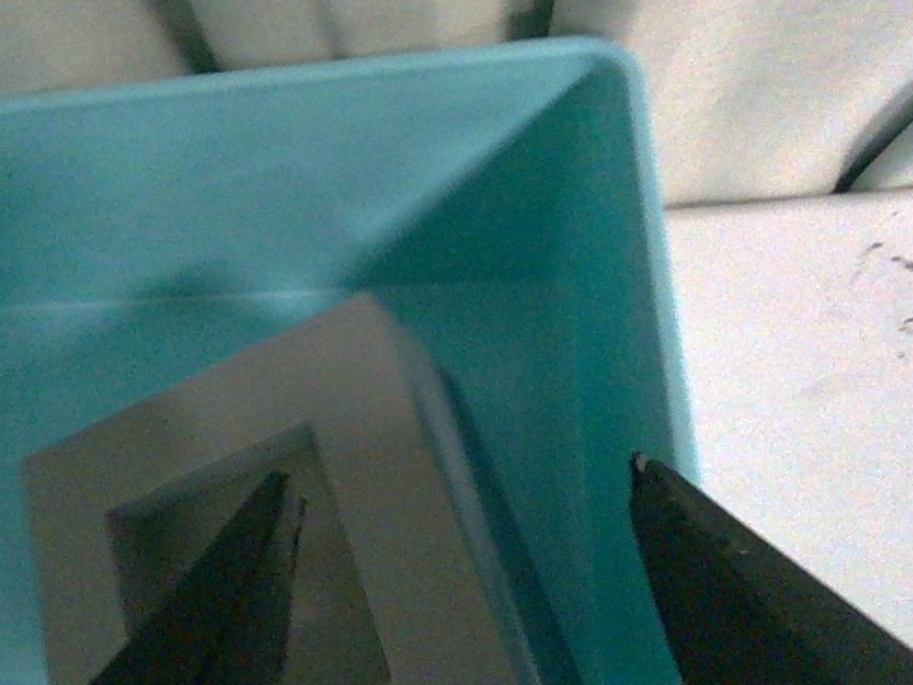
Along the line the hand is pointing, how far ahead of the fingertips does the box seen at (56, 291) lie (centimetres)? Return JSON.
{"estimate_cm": 16}
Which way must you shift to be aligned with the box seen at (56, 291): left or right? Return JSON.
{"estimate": "left"}
